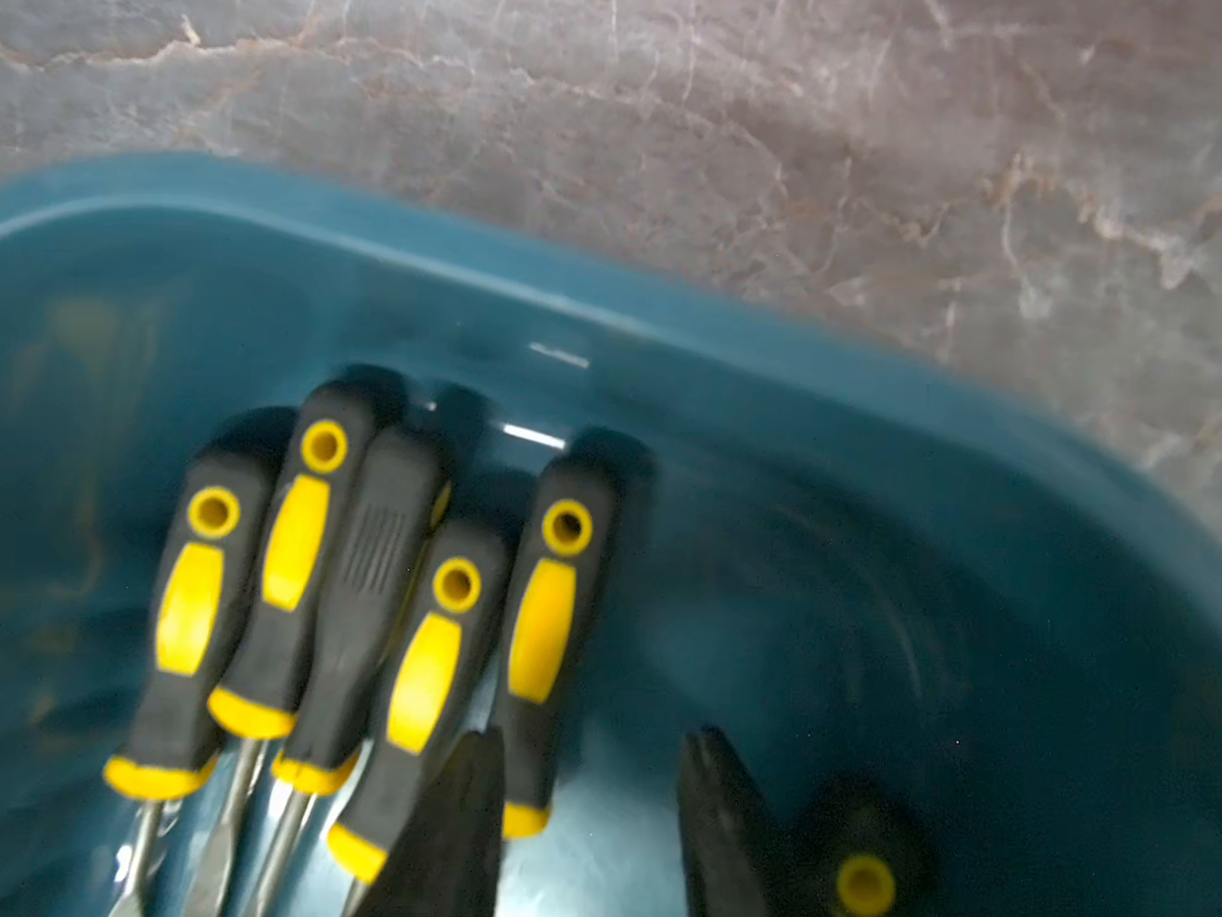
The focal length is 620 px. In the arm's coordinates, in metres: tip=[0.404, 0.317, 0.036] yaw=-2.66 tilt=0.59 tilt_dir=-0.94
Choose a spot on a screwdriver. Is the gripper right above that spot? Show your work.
Screwdriver: pixel (344, 593)
Spot straight below the gripper: (603, 715)
Offset right in the picture ≈ -0.043 m
Offset up in the picture ≈ 0.021 m
Picture right, in the arm's axes = (cos(yaw), sin(yaw)) = (cos(-2.66), sin(-2.66)) = (-0.886, -0.463)
Picture up, in the arm's axes = (-sin(yaw), cos(yaw)) = (0.463, -0.886)
Move = offset right × picture right + offset up × picture up = -0.043 × (-0.886, -0.463) + 0.021 × (0.463, -0.886) = (0.048, 0.001) m
Goal = tip + move = (0.404, 0.317) + (0.048, 0.001) = (0.452, 0.318) m
Length of the move = √(0.048² + 0.001²) = 0.048 m
Lined up (within 0.02 m)? 0.048 ≥ 0.02, so no
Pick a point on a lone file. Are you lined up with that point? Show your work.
Lone file: pixel (863, 885)
Spot straight below the gripper: (603, 715)
Offset right in the picture ≈ 0.041 m
Offset up in the picture ≈ -0.017 m
Picture right, in the arm's axes = (cos(yaw), sin(yaw)) = (cos(-2.66), sin(-2.66)) = (-0.886, -0.463)
Picture up, in the arm's axes = (-sin(yaw), cos(yaw)) = (0.463, -0.886)
Move = offset right × picture right + offset up × picture up = 0.041 × (-0.886, -0.463) + (-0.017) × (0.463, -0.886) = (-0.044, -0.004) m
Goal = tip + move = (0.404, 0.317) + (-0.044, -0.004) = (0.360, 0.313) m
Length of the move = √((-0.044)² + (-0.004)²) = 0.044 m
Lined up (within 0.02 m)? 0.044 ≥ 0.02, so no
